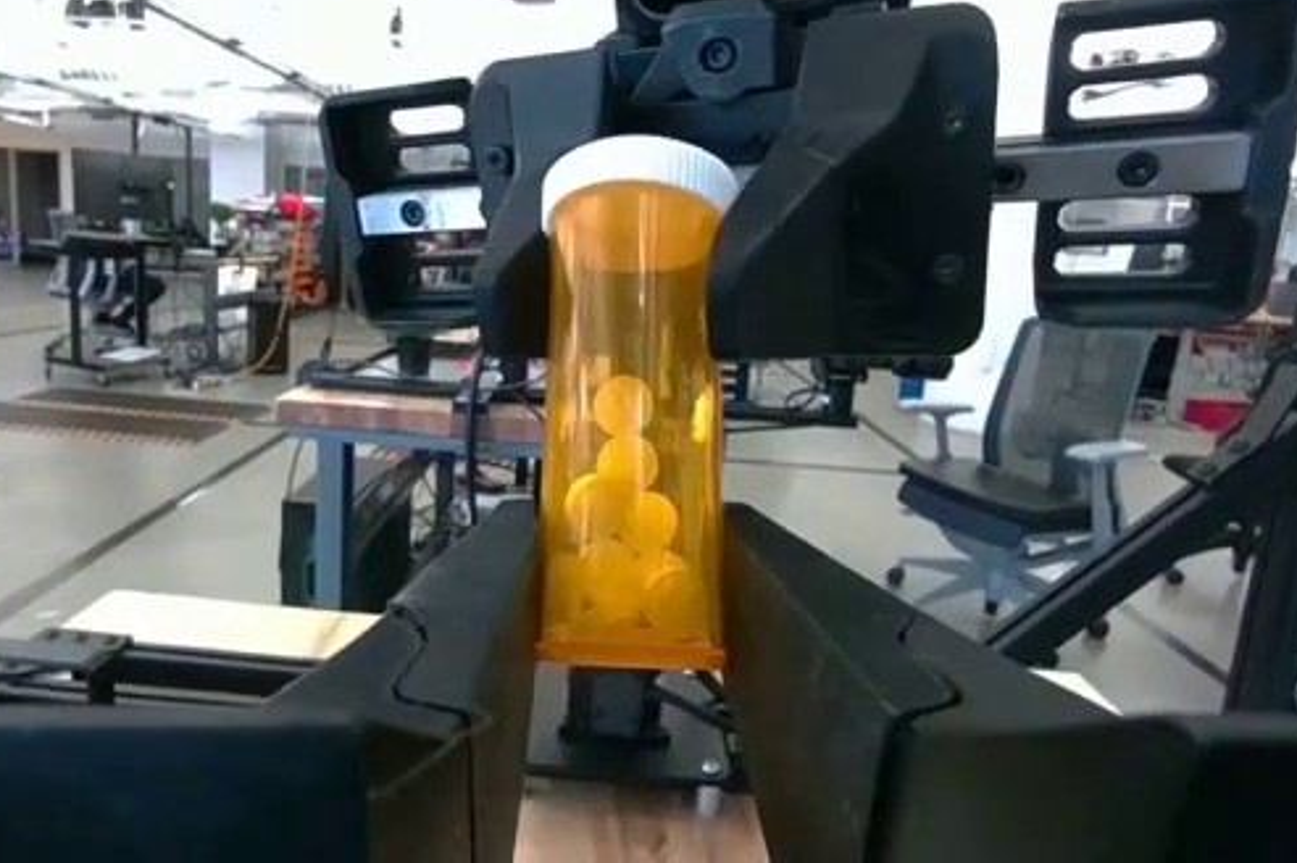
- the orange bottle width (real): 0.8 inches.
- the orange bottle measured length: 2.6 inches.
